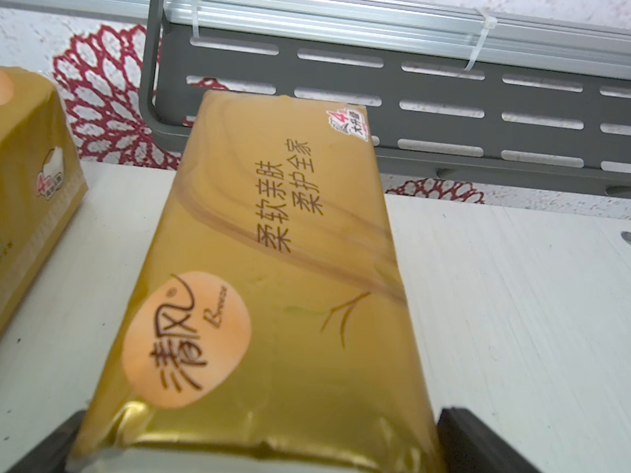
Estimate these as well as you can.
> How far must the end effector move forward until its tips are level with the shelved gold pack at (x=270, y=288) in centimetres? No need to be exact.
1 centimeter
> How much do I need to move up or down, in my own frame, to center the gripper on the shelved gold pack at (x=270, y=288) in centimetres? No need to be exact.
4 centimeters up
